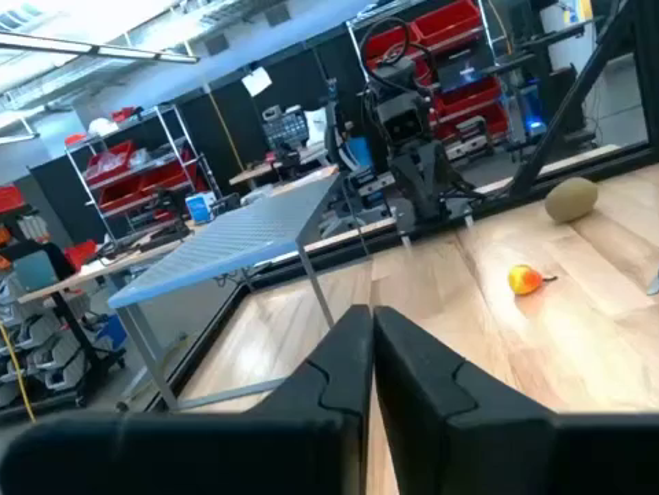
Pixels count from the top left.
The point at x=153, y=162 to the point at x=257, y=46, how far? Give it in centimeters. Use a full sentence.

Going straight from the point at x=153, y=162 to the point at x=257, y=46 covers 155.1 cm.

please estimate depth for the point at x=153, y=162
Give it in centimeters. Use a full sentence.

The point at x=153, y=162 appears at a camera distance of 449.7 cm.

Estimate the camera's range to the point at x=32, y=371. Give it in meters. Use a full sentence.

The range from the camera to the point at x=32, y=371 is 2.683 m.

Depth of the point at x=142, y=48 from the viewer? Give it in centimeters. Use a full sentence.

Seen from the camera, the point at x=142, y=48 lies at a depth of 426.8 cm.

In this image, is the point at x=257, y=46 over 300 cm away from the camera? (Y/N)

Y

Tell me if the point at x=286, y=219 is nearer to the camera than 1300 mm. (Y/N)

Y

